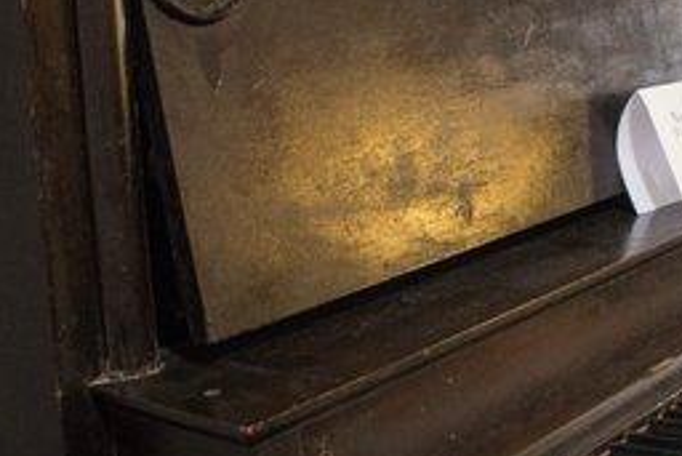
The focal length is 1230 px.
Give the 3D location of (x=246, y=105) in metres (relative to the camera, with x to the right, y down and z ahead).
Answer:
(-0.08, -0.10, 1.03)

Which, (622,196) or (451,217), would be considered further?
(622,196)

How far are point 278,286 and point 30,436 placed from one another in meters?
0.23

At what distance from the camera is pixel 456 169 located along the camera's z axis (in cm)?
122

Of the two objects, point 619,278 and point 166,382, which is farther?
point 619,278

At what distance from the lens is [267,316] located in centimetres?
104

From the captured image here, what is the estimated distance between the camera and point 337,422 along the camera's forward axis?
0.99 m

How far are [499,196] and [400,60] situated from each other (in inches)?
7.6

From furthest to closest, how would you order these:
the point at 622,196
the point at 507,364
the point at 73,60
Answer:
1. the point at 622,196
2. the point at 507,364
3. the point at 73,60

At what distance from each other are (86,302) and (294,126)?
0.23 meters

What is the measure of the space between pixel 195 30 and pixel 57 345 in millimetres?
271

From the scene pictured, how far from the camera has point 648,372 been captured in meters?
1.34

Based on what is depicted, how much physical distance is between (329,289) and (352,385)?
0.15 meters

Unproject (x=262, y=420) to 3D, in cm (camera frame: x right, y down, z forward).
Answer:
(-6, 14, 90)

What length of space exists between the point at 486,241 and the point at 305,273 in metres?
0.26

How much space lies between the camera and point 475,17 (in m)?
1.25

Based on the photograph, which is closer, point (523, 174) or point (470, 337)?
point (470, 337)

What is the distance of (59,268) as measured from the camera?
98 cm

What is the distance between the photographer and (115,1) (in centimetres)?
95

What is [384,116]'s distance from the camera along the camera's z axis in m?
1.15

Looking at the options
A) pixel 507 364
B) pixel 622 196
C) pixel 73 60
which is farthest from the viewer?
pixel 622 196

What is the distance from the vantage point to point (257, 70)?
1.04 m

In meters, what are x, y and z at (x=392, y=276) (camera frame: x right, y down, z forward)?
(0.05, 0.04, 1.15)
